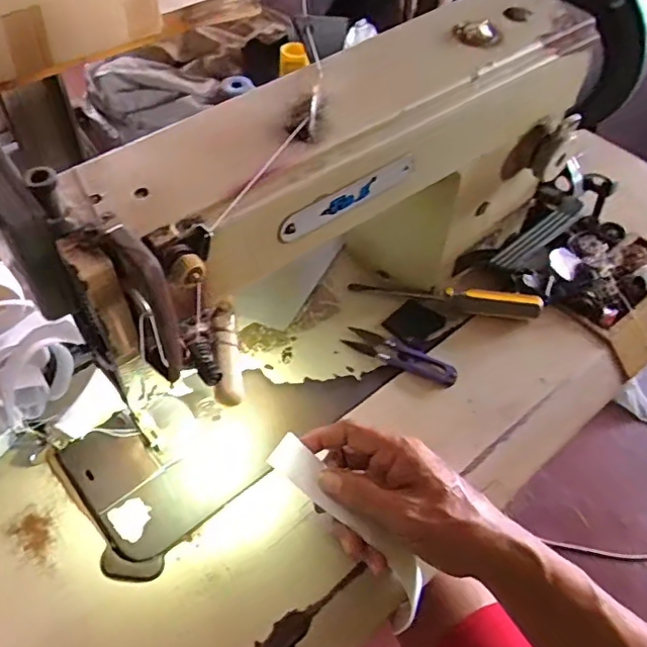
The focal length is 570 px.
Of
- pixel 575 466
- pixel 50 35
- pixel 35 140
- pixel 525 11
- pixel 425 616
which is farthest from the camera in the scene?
pixel 575 466

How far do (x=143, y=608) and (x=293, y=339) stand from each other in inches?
9.53

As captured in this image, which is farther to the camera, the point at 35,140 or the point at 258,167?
the point at 35,140

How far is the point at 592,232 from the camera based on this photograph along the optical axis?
58.5 cm

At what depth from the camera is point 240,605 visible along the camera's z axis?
0.369 meters

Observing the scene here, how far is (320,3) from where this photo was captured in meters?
1.289

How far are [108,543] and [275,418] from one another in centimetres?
15.4

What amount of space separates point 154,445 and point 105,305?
193 millimetres

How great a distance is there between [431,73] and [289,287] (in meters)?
0.230

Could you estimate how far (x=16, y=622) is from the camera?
35.5cm

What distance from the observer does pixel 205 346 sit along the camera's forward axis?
1.108 feet

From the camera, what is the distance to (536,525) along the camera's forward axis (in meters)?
1.172

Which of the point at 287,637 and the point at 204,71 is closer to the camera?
the point at 287,637

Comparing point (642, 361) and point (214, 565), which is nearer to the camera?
point (214, 565)

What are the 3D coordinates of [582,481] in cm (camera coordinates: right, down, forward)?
(56.9, 35.0, 127.3)

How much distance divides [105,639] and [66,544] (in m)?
0.071

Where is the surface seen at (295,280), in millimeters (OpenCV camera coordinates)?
(-27, -41, 547)

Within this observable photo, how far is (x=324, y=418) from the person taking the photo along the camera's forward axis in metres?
0.464

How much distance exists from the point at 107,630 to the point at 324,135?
33.8 centimetres

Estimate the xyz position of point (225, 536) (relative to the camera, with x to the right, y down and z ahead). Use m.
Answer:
(-0.069, 0.151, 0.394)

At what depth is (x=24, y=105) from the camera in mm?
1028

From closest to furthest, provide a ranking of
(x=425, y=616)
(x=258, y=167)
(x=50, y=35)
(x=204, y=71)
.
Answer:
(x=258, y=167) < (x=425, y=616) < (x=50, y=35) < (x=204, y=71)

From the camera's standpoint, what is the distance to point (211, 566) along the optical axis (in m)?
0.381
